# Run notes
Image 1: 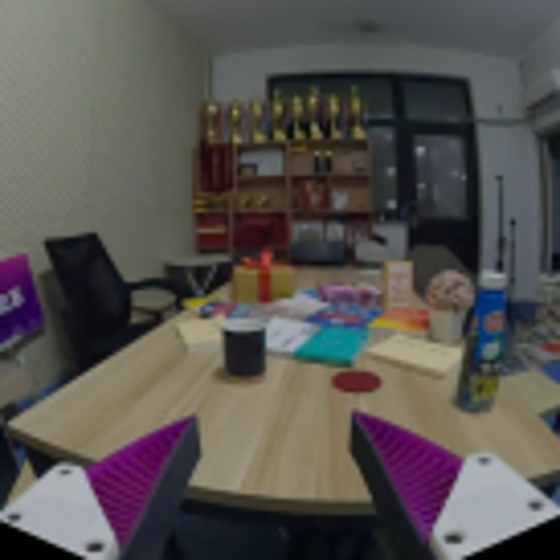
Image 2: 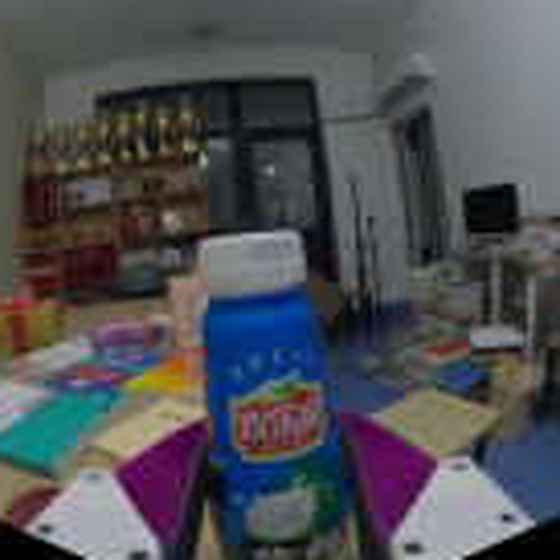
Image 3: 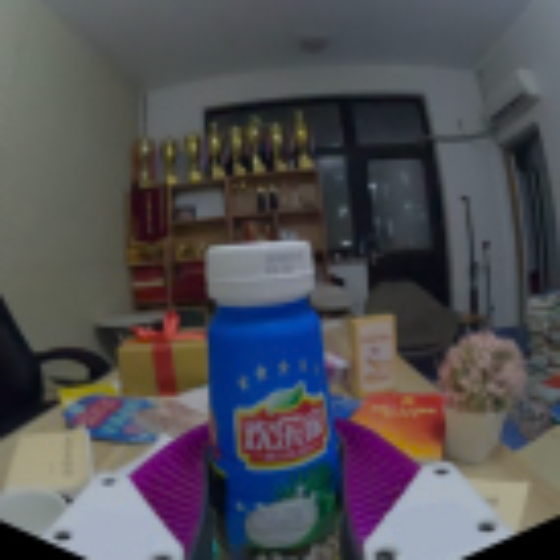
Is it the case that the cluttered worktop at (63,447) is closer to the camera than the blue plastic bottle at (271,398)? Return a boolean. false
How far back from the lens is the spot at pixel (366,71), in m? 3.24
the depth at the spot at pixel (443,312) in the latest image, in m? 2.75
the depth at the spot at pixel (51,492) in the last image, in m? 0.20
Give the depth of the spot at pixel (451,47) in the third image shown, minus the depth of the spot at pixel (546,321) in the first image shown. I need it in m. 0.68
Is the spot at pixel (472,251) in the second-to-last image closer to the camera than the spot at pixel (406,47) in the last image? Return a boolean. true
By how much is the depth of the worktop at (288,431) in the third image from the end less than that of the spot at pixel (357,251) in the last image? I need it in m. 2.92
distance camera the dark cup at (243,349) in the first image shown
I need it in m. 0.61
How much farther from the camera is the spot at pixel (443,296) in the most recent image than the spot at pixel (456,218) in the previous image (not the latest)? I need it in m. 0.57
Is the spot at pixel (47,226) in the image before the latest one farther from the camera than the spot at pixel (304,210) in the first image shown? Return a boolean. false
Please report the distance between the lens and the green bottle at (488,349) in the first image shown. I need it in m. 0.45
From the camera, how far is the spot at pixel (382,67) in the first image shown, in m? 3.33
